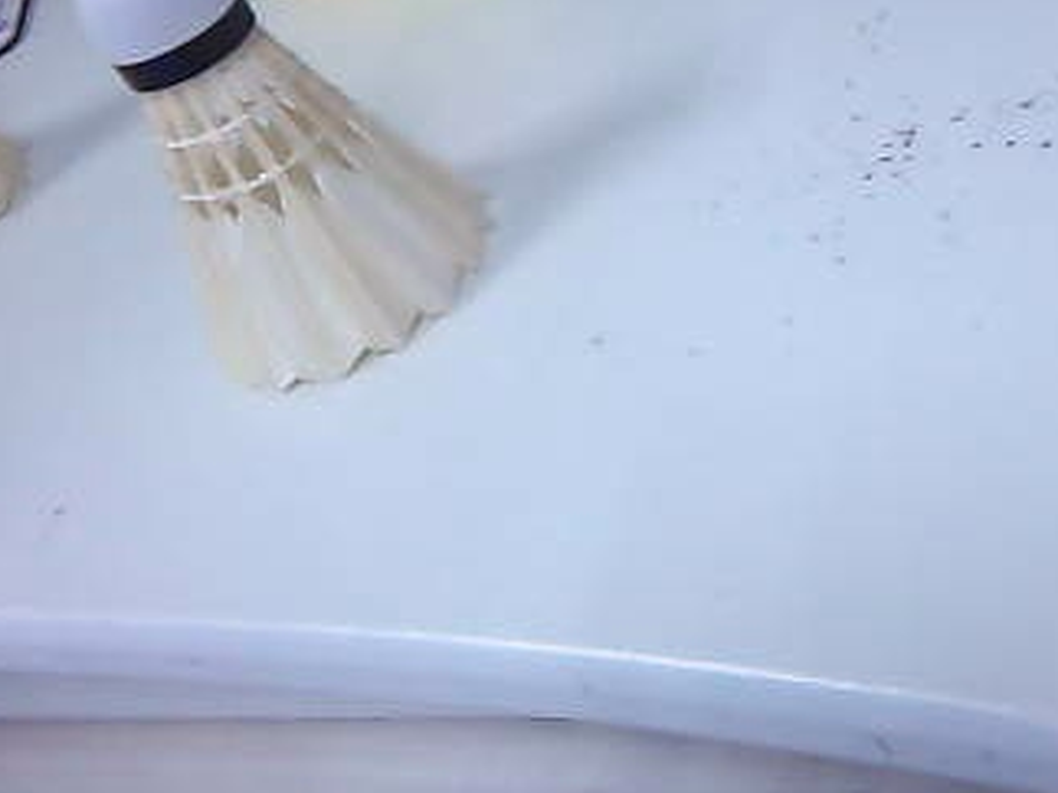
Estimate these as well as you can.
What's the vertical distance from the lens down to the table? 15.8 cm
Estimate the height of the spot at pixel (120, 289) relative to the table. 0.0 cm
